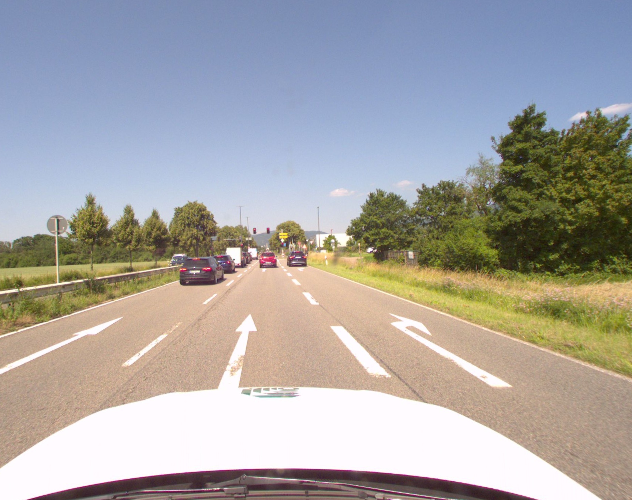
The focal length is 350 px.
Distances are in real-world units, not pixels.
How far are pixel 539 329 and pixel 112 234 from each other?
44289mm

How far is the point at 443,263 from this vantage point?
30.3 m

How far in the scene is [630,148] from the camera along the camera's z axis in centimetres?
2540

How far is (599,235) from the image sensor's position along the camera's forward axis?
2422 centimetres

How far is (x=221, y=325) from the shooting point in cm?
743

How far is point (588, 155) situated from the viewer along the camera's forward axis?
22.3 m

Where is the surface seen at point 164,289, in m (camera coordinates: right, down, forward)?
(-6.78, 1.75, 14.90)

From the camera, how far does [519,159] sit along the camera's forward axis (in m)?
25.4

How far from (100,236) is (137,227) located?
11.4 m

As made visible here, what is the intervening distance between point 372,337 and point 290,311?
3085 millimetres

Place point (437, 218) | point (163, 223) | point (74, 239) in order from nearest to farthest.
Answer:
point (74, 239) < point (437, 218) < point (163, 223)

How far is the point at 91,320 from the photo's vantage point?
304 inches

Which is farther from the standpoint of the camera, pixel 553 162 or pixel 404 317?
pixel 553 162

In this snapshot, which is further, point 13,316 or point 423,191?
point 423,191

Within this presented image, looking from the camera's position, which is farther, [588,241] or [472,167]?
[472,167]

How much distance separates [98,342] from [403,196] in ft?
140

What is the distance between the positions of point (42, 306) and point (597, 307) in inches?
489

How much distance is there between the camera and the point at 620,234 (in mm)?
24493

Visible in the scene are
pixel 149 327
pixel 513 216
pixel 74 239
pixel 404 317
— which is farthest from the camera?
pixel 74 239

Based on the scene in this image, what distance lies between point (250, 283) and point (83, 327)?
1064cm

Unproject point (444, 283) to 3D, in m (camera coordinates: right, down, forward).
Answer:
(4.50, 1.21, 13.62)

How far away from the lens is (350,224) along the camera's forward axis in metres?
45.2

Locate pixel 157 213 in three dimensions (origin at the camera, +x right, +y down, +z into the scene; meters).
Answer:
(-30.29, -6.85, 63.72)
